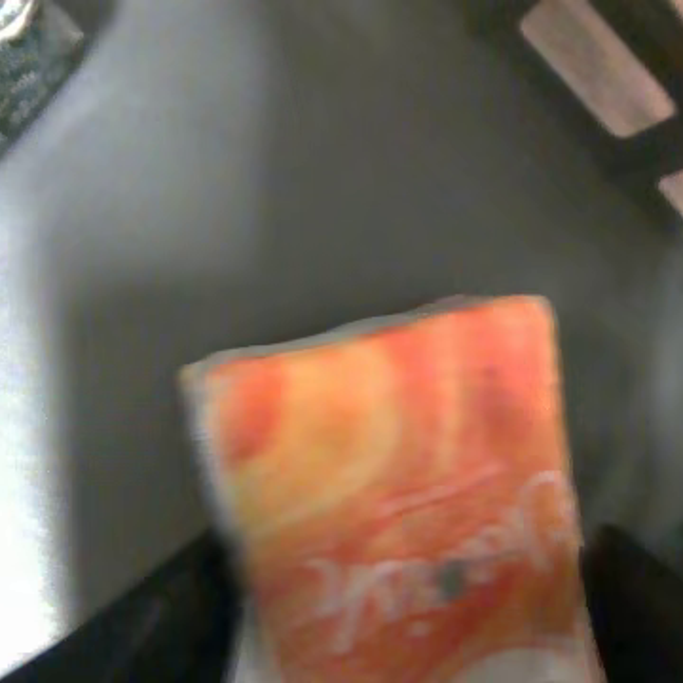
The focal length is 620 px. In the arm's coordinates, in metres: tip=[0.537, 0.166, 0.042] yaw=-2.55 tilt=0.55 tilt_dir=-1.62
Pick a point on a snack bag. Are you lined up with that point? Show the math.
Snack bag: pixel (384, 439)
Going straight down, the gripper lands at: (400, 561)
Error right in the picture: about -0.005 m
Error up in the picture: about 0.021 m
Picture right, in the arm's axes = (cos(yaw), sin(yaw)) = (cos(-2.55), sin(-2.55)) = (-0.830, -0.558)
Picture up, in the arm's axes = (-sin(yaw), cos(yaw)) = (0.558, -0.830)
Move = error right * picture right + error up * picture up = -0.005 * (-0.830, -0.558) + 0.021 * (0.558, -0.830) = (0.016, -0.015) m
Target = tip + move = (0.537, 0.166) + (0.016, -0.015) = (0.553, 0.151) m
Distance to move = sqrt(0.016^2 + (-0.015)^2) = 0.022 m
Lined up (within 0.02 m)? 0.022 >= 0.02, so no
